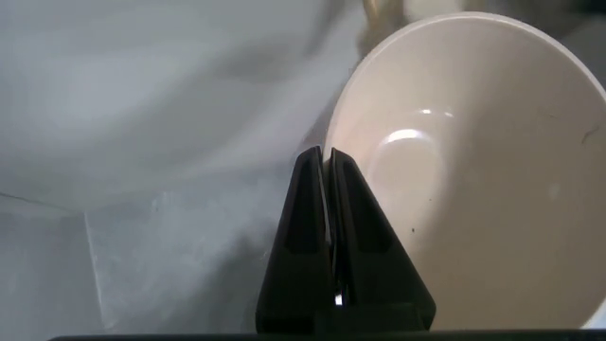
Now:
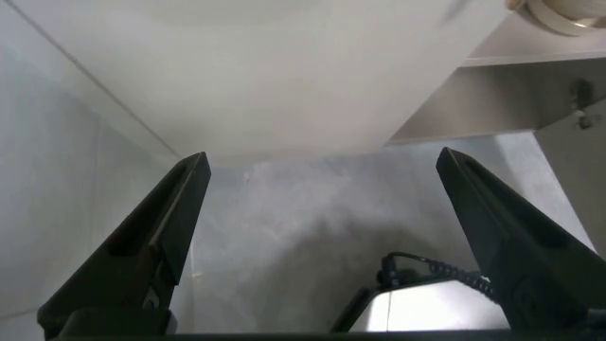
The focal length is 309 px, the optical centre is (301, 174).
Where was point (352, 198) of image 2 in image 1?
[272, 209]
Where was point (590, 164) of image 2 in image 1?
hidden
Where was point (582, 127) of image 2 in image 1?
hidden
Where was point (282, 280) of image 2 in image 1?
[209, 308]
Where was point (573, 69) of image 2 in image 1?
hidden
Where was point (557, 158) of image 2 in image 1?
hidden
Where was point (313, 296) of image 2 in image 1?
[245, 316]
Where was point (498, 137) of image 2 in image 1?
hidden
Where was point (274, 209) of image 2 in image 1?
[190, 235]
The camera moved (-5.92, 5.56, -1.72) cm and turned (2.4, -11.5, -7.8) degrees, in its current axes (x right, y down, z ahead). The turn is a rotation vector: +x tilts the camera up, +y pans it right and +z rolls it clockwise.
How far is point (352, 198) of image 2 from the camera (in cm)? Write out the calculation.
Same point in image 1: (272, 209)
Lens distortion: small
Corrected for the turn = (272, 209) rotated by (-2.4, 11.5, 7.8) degrees = (329, 222)
Parallax in y = 222 - 198 = 24 px
Pixels from centre = 222 - 174 = 48 px
Depth = (focal length * move down - pixels from centre * move ahead) / parallax = (309 * 5.56 - 48 * (-1.72)) / 24 = (1718.04 - (-82.56)) / 24 = 1800.6 / 24 = 75.0 cm
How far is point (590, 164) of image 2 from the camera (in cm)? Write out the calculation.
Same point in image 1: hidden, so can't triangulate
Depth ~ 59.1 cm
